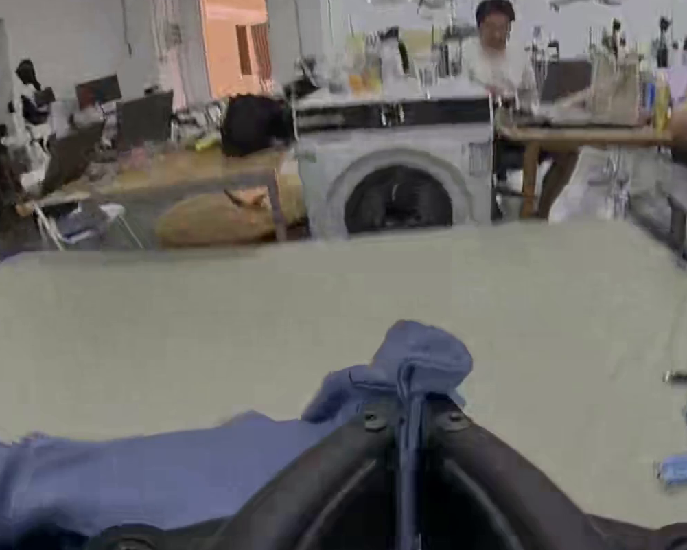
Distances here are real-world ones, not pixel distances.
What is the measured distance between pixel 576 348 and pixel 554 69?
1165 millimetres

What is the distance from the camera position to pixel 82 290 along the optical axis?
839 mm

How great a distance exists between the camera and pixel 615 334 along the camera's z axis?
496 millimetres

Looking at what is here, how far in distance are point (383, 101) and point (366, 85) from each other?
0.614 ft

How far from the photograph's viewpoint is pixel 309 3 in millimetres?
4811

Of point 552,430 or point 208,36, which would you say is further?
point 208,36

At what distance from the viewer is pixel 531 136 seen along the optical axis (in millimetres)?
940

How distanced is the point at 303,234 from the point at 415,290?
684 mm

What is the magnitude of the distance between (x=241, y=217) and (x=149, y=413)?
42.03 inches

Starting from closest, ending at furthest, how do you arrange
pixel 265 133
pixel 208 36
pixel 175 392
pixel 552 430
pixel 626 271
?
pixel 552 430, pixel 175 392, pixel 626 271, pixel 265 133, pixel 208 36

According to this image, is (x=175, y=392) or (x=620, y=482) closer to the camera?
(x=620, y=482)

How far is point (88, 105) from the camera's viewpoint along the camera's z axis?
3972mm

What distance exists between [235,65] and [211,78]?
436 mm

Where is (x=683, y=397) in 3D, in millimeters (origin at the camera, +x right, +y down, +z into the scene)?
(434, 181, 364)

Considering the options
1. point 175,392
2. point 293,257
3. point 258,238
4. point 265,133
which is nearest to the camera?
point 175,392

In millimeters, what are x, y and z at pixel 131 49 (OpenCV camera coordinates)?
(-3291, -3157, 4632)

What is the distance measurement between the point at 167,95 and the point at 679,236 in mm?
1852

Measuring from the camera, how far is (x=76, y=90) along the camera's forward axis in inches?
151.52

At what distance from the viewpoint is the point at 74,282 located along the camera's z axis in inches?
34.66

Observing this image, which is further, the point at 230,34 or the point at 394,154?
the point at 230,34

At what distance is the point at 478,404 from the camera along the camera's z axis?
455mm

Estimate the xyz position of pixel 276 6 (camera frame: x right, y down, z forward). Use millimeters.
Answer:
(-1135, -3883, 4821)

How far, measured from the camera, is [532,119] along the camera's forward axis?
967 millimetres
